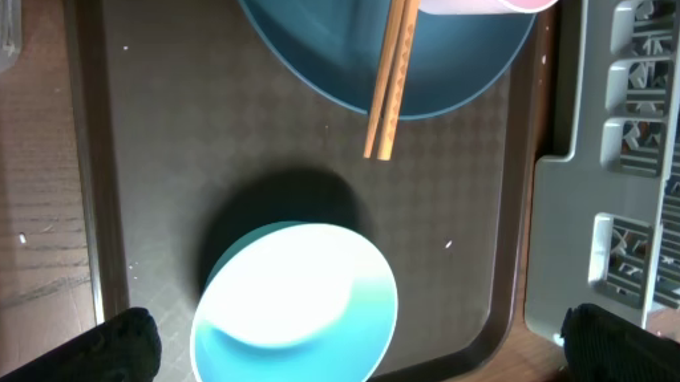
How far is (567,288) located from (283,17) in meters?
0.299

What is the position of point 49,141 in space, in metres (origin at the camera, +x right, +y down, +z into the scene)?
(-0.144, -0.025, 0.218)

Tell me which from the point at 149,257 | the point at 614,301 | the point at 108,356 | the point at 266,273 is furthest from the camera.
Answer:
the point at 614,301

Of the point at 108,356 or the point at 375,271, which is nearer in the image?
the point at 108,356

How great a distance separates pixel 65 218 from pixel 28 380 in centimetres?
18.9

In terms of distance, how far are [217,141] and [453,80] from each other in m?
0.148

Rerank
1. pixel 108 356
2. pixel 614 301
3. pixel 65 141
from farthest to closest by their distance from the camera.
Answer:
pixel 614 301 > pixel 65 141 > pixel 108 356

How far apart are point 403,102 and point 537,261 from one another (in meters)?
0.212

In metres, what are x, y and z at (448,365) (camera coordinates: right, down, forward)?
(0.089, 0.143, 0.354)

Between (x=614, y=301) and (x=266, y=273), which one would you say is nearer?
(x=266, y=273)

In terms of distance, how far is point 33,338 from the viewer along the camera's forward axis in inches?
9.28

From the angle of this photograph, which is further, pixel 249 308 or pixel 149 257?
pixel 249 308

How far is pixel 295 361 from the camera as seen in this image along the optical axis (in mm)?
286

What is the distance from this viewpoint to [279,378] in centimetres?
27.4

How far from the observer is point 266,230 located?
0.258 meters

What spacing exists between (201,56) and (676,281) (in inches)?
17.14

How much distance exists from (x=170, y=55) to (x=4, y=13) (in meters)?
0.073

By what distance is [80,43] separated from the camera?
0.697 ft

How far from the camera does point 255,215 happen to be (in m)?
0.267

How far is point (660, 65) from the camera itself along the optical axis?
0.264 meters

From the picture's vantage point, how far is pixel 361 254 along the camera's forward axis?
259mm

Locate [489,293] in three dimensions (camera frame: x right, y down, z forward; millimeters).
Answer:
(127, 87, 363)

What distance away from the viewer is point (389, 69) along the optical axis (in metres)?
0.222
